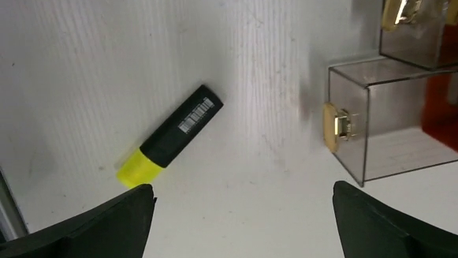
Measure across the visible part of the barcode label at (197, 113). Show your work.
Real size ≈ 3.2 cm
Edge pixels: (181, 130), (210, 101)
Apparent size = √((210 − 181)² + (130 − 101)²) = 41 px
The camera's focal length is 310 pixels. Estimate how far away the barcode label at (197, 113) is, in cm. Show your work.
Depth = focal length × real size / apparent size = 310 × 3.2 / 41 = 24.2 cm
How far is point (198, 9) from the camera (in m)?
0.224
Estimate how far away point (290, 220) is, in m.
0.329
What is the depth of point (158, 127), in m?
0.251
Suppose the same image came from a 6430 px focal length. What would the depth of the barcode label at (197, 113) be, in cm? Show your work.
Depth = focal length × real size / apparent size = 6430 × 3.2 / 41 = 501.9 cm
